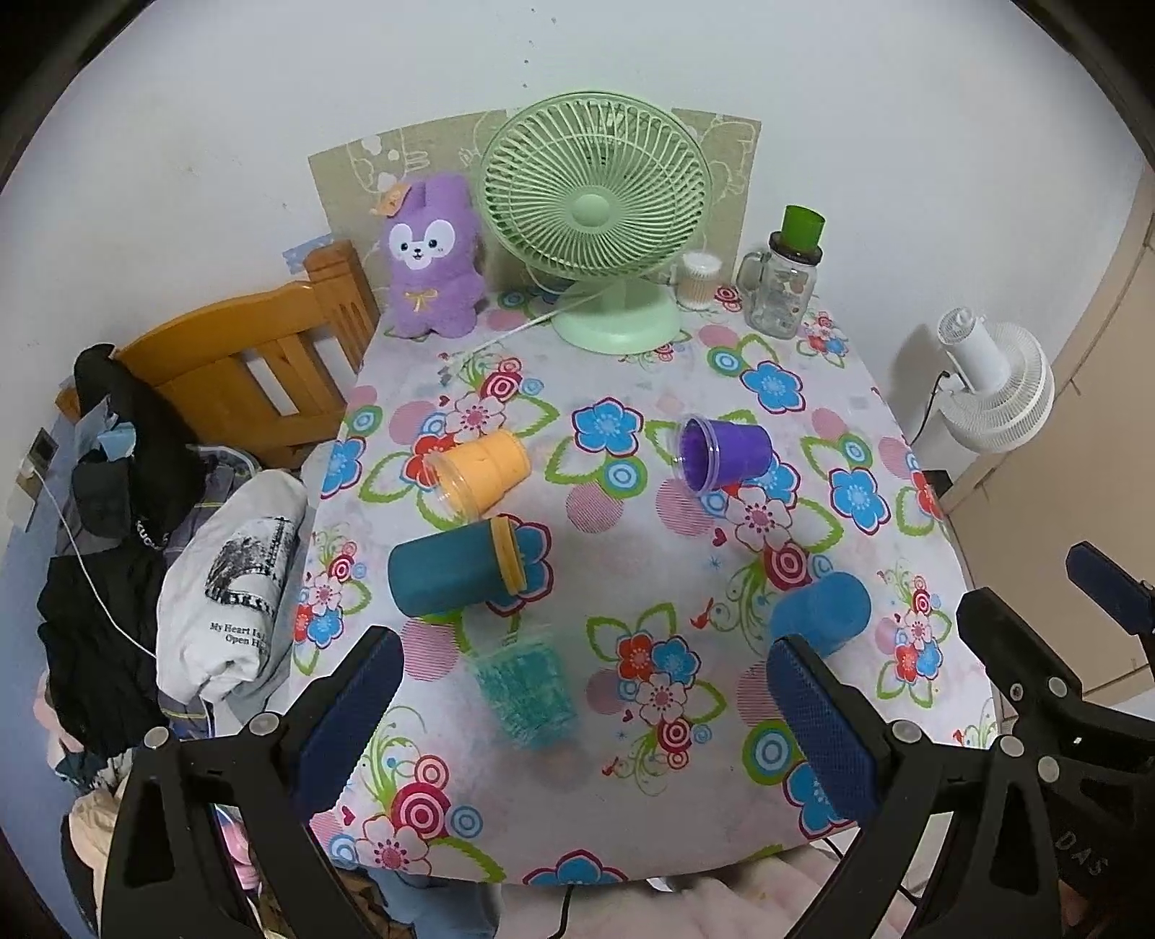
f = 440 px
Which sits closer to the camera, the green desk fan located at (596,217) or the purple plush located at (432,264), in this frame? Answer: The green desk fan
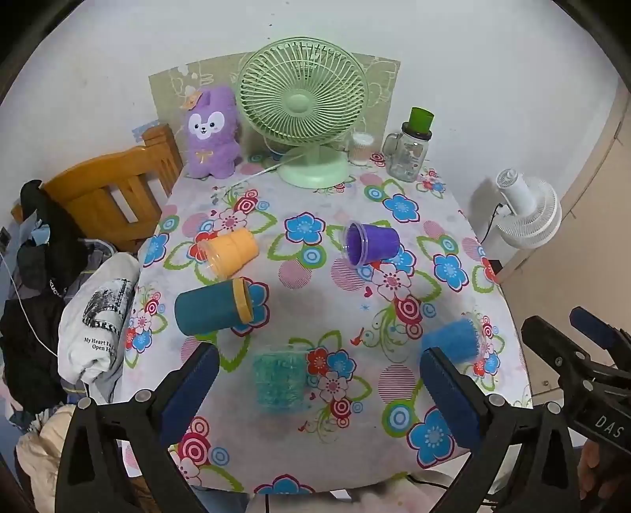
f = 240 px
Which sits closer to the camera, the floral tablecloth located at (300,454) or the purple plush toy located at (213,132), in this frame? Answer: The floral tablecloth
